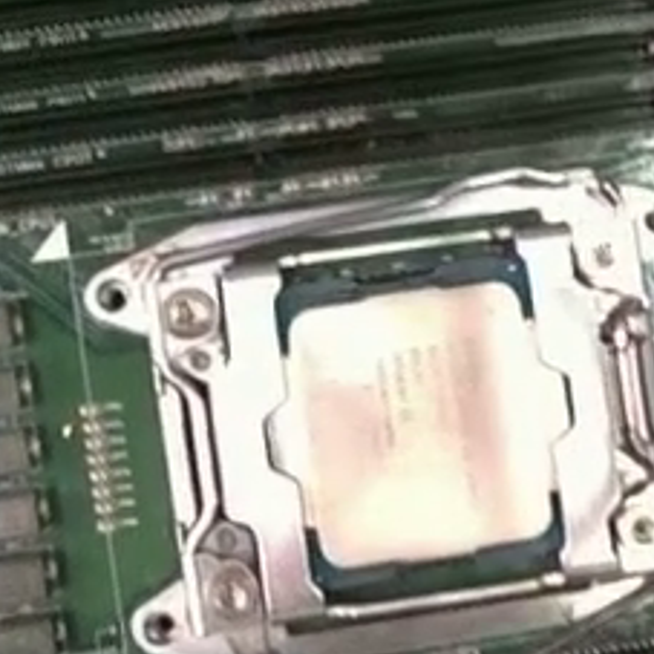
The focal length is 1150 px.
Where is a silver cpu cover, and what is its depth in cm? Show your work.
Pixel: (422, 422)
Opposite edges: (375, 203), (435, 645)
Size in the image = sqrt((435 - 375)^2 + (645 - 203)^2) = 446 px
True size: about 7.5 cm
Depth = focal length * true size / size in the image = 1150 * 7.5 / 446 = 19.3 cm
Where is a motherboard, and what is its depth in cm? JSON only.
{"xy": [609, 306], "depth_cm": 19.2}
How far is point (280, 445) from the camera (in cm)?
18.7
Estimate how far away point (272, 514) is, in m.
0.19
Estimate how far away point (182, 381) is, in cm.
18.8
